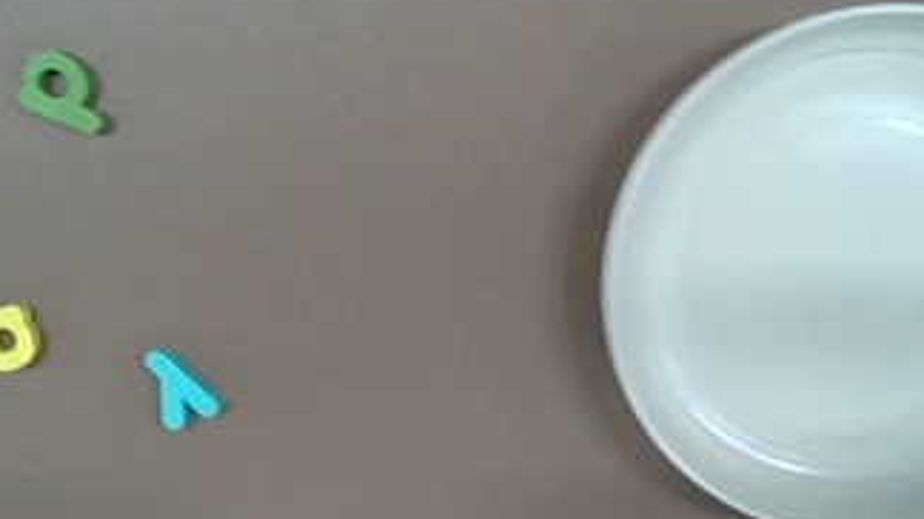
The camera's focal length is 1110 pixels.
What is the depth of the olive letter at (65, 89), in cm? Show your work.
True size ≈ 2.9 cm
Endpoints: (23, 71), (96, 103)
Apparent size = sqrt((96 - 23)^2 + (103 - 71)^2) = 80 px
Distance from the camera = focal length * true size / apparent size = 1110 * 2.9 / 80 = 40.2 cm
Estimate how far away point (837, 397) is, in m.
0.43
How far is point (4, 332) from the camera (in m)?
0.44
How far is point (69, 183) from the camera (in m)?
0.43
